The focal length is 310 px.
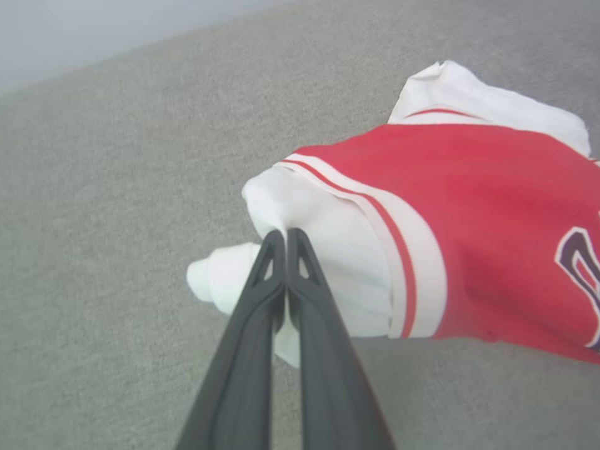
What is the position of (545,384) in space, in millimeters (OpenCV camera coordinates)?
(146, 95, 177)

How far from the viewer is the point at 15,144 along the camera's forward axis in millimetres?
278

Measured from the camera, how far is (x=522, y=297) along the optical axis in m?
0.137

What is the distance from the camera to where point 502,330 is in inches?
5.96

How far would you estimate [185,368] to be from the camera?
0.603 feet

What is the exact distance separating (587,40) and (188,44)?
40.0cm

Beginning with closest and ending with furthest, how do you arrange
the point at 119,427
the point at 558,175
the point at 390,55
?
the point at 558,175
the point at 119,427
the point at 390,55

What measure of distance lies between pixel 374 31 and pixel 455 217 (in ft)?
0.802

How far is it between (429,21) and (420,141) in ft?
0.680

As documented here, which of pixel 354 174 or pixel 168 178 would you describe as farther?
pixel 168 178

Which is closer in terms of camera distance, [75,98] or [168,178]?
[168,178]

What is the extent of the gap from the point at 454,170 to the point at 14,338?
0.961 ft

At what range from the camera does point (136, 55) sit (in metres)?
0.315

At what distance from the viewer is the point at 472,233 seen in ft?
0.451

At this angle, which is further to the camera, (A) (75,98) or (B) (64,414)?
(A) (75,98)

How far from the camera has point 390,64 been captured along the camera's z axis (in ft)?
0.887

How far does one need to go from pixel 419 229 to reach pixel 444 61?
0.219 metres

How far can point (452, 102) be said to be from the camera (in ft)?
0.789

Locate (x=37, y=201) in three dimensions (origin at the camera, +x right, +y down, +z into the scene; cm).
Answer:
(-21.3, -1.9, 24.2)

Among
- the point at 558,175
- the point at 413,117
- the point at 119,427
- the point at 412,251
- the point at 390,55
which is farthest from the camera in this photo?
the point at 390,55

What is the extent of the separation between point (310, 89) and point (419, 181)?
0.520ft

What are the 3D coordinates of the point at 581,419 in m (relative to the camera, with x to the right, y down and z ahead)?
(0.167, 0.116, 0.172)

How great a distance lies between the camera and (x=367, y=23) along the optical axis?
0.302 m
